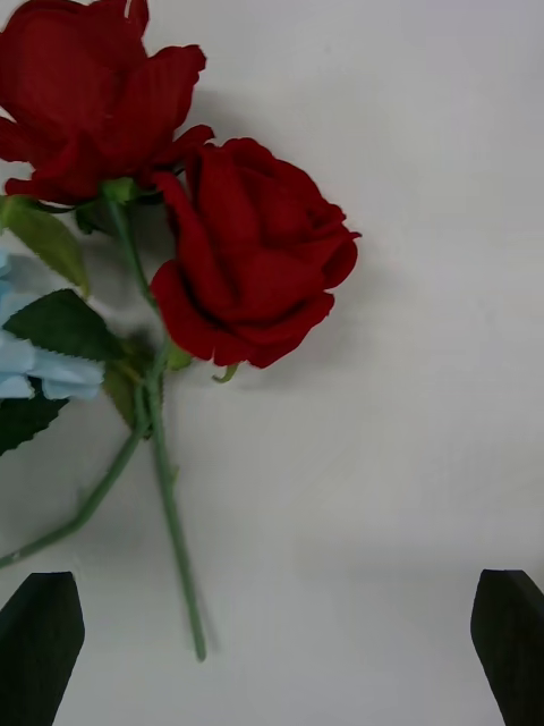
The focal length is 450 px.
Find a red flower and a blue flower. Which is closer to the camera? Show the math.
Red flower: at (255, 253), depth ≈ 14.9 cm
Blue flower: at (27, 361), depth ≈ 16.9 cm
Compare the depths: 14.9 < 16.9
Answer: red flower
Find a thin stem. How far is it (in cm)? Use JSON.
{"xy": [142, 424], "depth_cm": 23.1}
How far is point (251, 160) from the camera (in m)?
0.16
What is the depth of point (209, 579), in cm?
25.2
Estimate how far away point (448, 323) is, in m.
0.21
